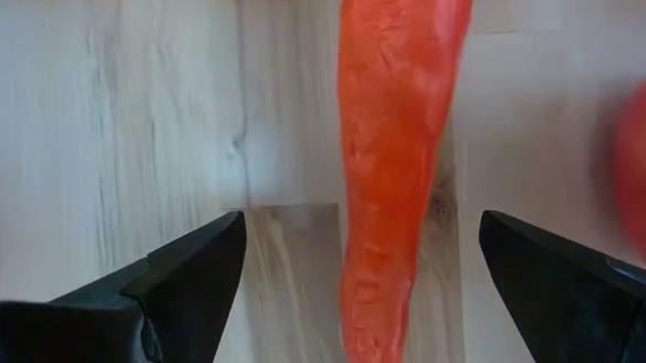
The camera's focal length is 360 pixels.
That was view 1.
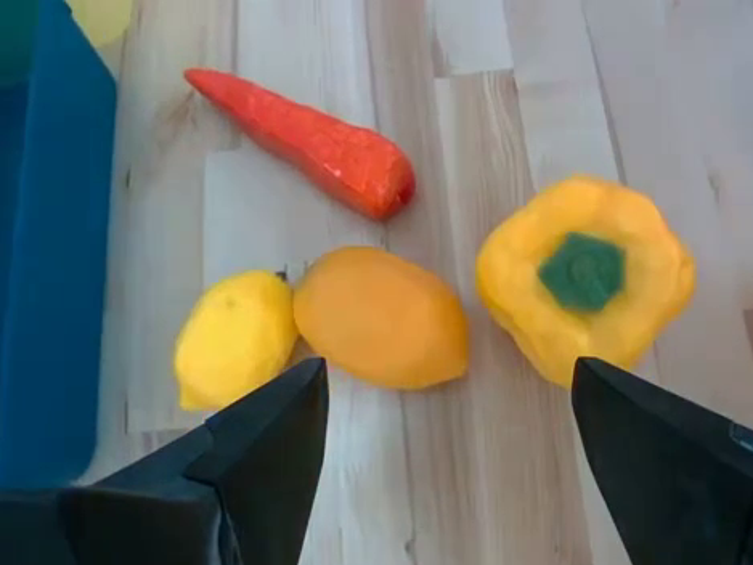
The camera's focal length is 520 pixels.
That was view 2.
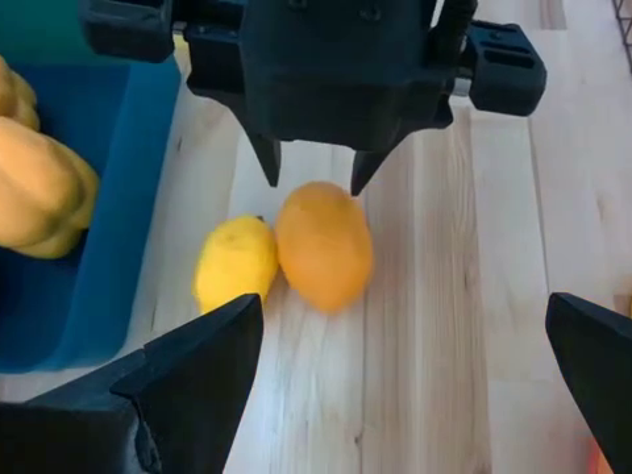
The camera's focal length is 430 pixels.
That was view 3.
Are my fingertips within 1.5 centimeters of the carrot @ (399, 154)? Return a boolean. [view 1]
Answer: False
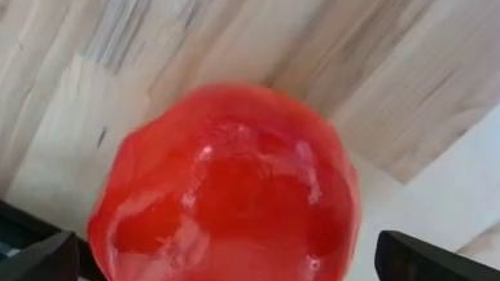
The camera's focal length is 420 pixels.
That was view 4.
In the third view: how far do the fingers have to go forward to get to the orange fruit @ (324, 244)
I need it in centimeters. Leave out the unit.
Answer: 12.5
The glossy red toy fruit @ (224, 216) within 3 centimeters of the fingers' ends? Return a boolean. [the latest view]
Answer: True
